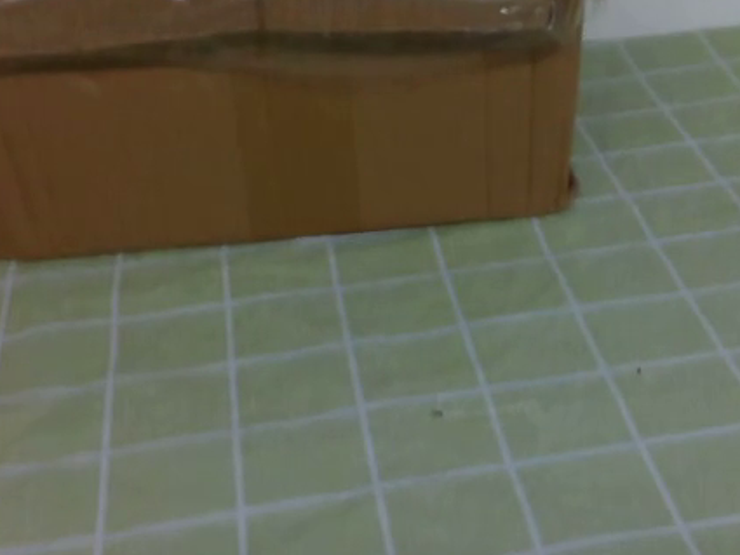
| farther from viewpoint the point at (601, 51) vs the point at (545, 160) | point at (601, 51) |
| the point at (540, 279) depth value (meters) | 0.48 |
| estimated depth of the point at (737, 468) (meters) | 0.37 |
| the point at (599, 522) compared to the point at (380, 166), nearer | point at (599, 522) |
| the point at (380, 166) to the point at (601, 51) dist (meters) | 0.24 |
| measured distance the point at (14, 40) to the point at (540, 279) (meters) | 0.24 |
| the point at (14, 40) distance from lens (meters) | 0.44 |
